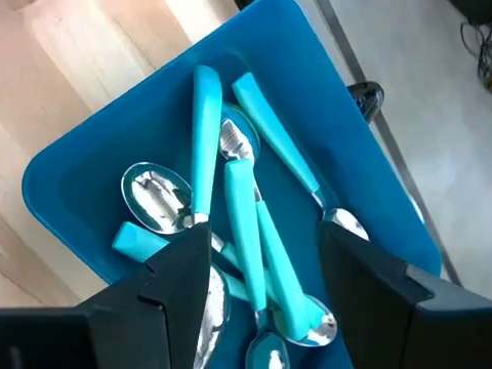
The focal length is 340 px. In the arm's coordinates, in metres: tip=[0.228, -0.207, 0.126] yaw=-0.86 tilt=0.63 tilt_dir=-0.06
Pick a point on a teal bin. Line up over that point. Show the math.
Teal bin: at (69, 175)
Where the gripper would land: (176, 224)
Gap right in the image ≈ -0.062 m
Gap up in the image ≈ 0.029 m
Image right, in the arm's axes = (cos(yaw), sin(yaw)) = (cos(-0.86), sin(-0.86)) = (0.652, -0.758)
Image up, in the arm's axes = (-sin(yaw), cos(yaw)) = (0.758, 0.652)
Move = gap right · image right + gap up · image up = -0.062 · (0.652, -0.758) + 0.029 · (0.758, 0.652) = (-0.018, 0.066) m
New position = tip + move = (0.228, -0.207) + (-0.018, 0.066) = (0.210, -0.141) m
Length of the move = √((-0.018)² + 0.066²) = 0.068 m
Already lined up (within 0.02 m)? 0.068 ≥ 0.02, so no
